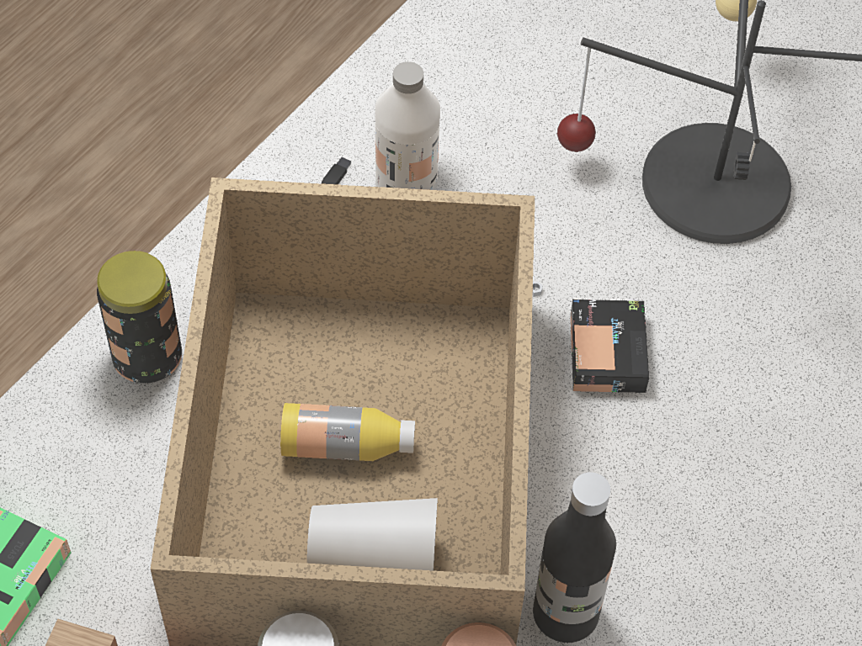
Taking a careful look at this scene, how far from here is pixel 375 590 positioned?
142.2 centimetres

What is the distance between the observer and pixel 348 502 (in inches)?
64.41

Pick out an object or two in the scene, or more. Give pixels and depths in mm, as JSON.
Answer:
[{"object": "cup", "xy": [374, 534], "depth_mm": 1528}, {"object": "jar", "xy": [139, 316], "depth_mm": 1609}]

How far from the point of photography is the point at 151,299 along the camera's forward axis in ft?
5.25

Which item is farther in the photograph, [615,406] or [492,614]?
[615,406]

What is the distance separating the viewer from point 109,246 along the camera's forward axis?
2548mm

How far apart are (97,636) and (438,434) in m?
0.38

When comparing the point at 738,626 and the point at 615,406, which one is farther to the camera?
the point at 615,406

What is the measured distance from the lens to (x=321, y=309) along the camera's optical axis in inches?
69.10

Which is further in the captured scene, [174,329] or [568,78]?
[568,78]

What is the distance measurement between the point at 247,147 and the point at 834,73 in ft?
3.31

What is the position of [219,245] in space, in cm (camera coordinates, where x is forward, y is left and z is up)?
(161.5, 19.4, 7.1)

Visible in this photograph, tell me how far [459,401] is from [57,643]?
1.456 feet

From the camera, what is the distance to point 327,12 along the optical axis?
281.4 cm

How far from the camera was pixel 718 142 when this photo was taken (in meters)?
1.87

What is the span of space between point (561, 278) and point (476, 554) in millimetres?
325

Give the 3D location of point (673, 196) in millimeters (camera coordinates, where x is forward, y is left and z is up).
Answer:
(1831, -252, 132)

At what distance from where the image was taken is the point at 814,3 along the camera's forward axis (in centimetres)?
200.9
